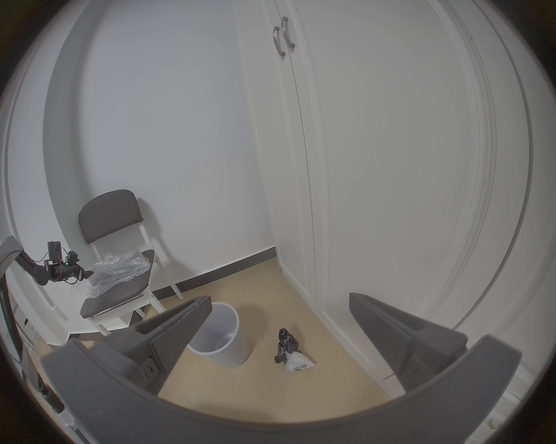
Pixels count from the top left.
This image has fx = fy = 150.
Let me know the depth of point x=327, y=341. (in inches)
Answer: 21.5 inches
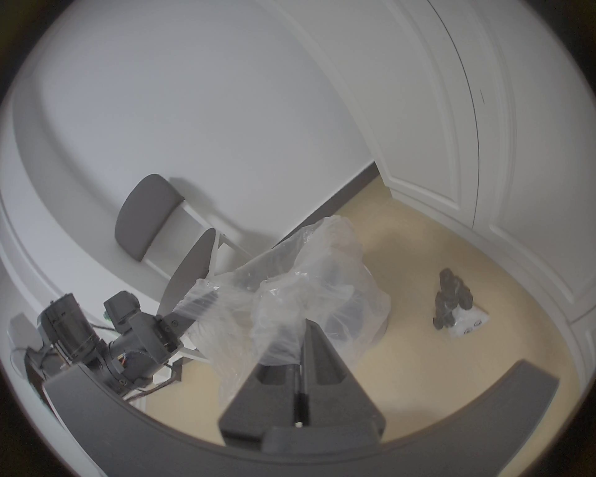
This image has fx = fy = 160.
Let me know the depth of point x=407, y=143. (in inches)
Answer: 13.3 inches
